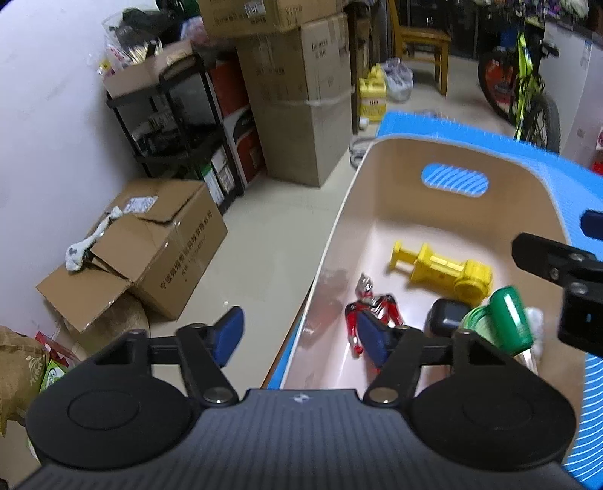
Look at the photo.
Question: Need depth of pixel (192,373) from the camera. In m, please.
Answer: 0.066 m

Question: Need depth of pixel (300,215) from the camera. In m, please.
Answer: 1.003 m

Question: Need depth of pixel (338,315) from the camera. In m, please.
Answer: 0.248 m

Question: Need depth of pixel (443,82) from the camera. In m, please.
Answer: 1.472 m

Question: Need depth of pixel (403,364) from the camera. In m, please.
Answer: 0.072 m

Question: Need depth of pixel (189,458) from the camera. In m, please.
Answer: 0.037 m

